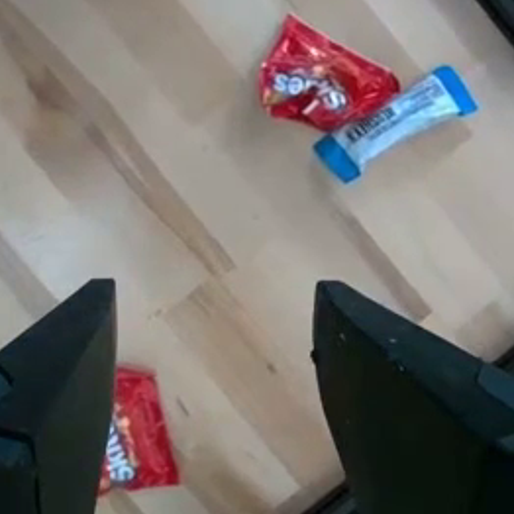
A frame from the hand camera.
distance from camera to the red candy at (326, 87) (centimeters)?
37.5 cm

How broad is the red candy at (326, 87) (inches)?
2.7 in

